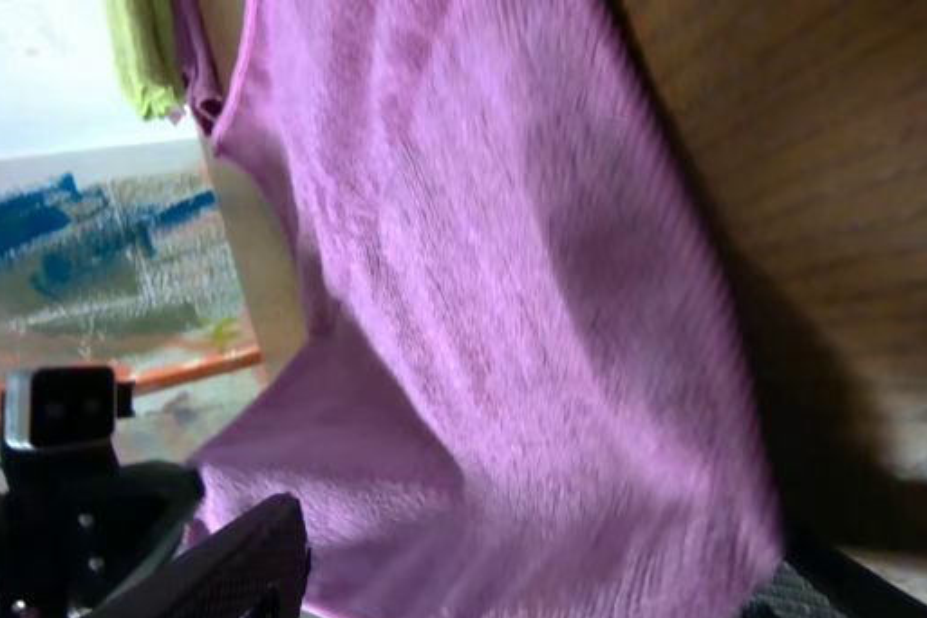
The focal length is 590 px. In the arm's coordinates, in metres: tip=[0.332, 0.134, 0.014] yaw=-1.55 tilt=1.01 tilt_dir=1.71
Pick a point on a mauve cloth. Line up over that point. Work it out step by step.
Mauve cloth: at (501, 425)
Spot straight below the gripper: (633, 472)
Gap right in the image ≈ -0.045 m
Gap up in the image ≈ -0.022 m, after correcting for the viewing angle (in raw pixels, the point is above the landing spot)
Image right, in the arm's axes = (cos(yaw), sin(yaw)) = (cos(-1.55), sin(-1.55)) = (0.021, -1.000)
Image up, in the arm's axes = (-sin(yaw), cos(yaw)) = (1.000, 0.021)
Move = gap right × image right + gap up × image up = -0.045 × (0.021, -1.000) + (-0.022) × (1.000, 0.021) = (-0.023, 0.045) m
New position = tip + move = (0.332, 0.134) + (-0.023, 0.045) = (0.309, 0.179) m
Length of the move = √((-0.023)² + 0.045²) = 0.051 m
Lined up to begin with (within 0.02 m)? 0.051 ≥ 0.02, so no
